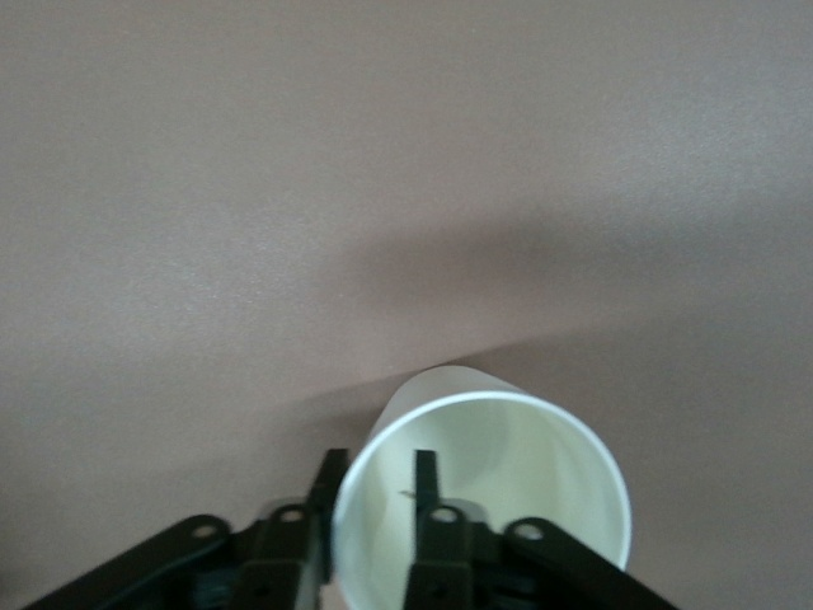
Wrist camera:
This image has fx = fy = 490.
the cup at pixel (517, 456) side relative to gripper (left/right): right
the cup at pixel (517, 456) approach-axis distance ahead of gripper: 3.2 centimetres
